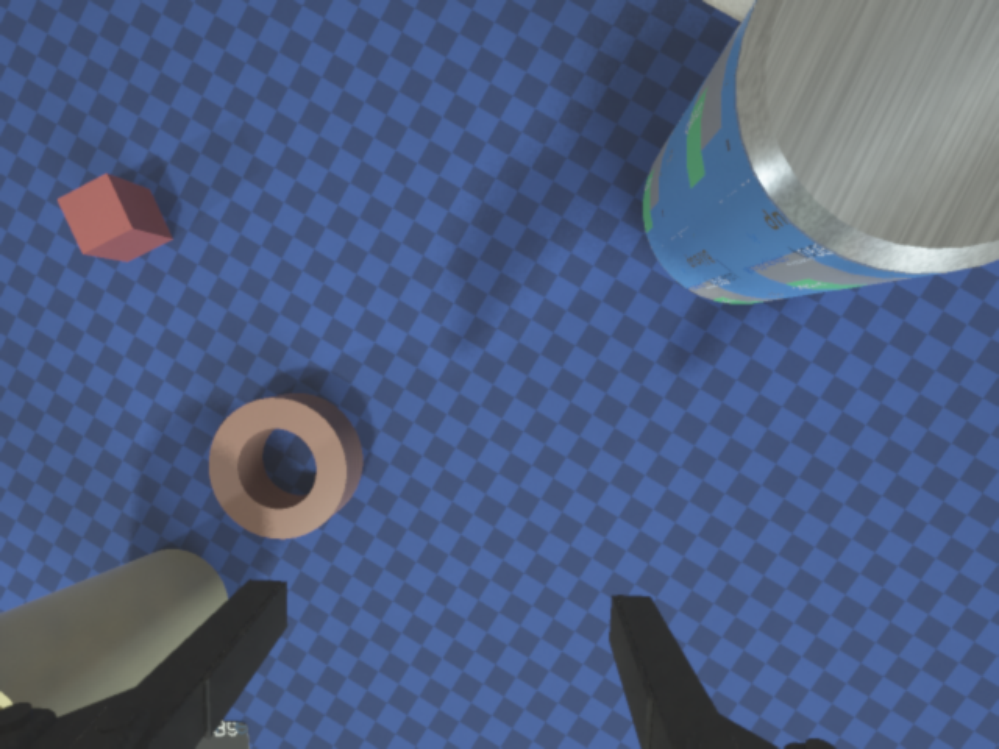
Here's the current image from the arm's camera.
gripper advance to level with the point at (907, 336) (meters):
0.093
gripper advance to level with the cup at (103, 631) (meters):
0.043
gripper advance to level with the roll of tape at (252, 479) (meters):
0.095
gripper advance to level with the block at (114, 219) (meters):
0.092
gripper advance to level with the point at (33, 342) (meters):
0.116
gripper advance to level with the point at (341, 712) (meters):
0.099
